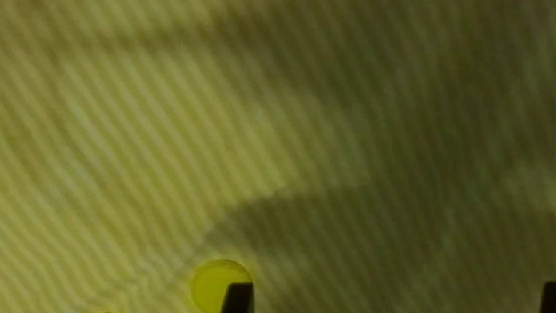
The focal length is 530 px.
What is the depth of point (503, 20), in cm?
22.8
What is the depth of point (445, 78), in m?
0.237
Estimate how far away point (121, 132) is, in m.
0.248
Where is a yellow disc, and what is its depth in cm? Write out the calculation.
Pixel: (208, 291)
Opposite edges: (196, 305), (236, 262)
Apparent size = sqrt((236 - 196)**2 + (305 - 262)**2) = 59 px
Physical size ~ 3.2 cm
Depth = focal length * physical size / apparent size = 530 * 3.2 / 59 = 28.7 cm
